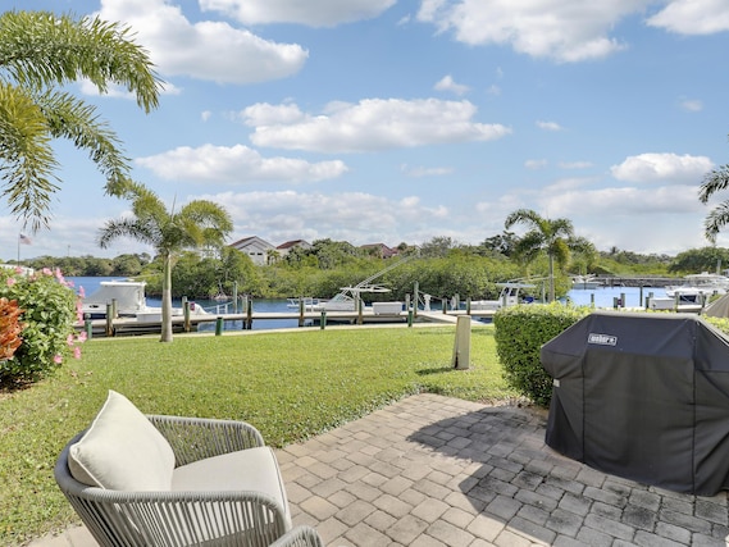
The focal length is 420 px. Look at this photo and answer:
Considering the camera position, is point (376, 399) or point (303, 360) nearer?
point (376, 399)

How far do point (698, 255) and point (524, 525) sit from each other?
70449 millimetres

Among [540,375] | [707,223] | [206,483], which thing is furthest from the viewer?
[707,223]

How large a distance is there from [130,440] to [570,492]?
292cm

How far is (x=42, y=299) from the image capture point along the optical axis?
5.30 metres

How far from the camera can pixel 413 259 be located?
128 feet

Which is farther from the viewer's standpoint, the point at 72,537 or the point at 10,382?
the point at 10,382

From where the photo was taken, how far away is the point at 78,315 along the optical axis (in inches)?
238

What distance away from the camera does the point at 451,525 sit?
2.67 metres

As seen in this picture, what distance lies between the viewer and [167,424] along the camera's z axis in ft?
8.38

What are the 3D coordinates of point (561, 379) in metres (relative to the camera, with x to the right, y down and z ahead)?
(1.69, 0.91, 3.66)

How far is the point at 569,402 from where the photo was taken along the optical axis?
3.64 meters

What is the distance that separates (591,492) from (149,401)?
4.63 meters

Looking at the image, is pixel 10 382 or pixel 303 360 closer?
pixel 10 382

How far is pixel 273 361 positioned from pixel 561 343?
5.29 metres

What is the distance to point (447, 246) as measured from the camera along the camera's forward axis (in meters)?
50.2

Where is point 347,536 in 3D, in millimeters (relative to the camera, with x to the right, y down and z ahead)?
(-101, 1577, 2545)

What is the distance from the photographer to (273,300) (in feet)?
125

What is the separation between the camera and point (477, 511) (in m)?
2.82

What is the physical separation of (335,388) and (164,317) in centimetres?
760

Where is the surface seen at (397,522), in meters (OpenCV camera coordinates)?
(0.21, 1.59, 2.71)

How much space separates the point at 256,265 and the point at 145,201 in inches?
1228

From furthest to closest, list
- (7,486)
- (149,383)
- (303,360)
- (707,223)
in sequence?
1. (707,223)
2. (303,360)
3. (149,383)
4. (7,486)
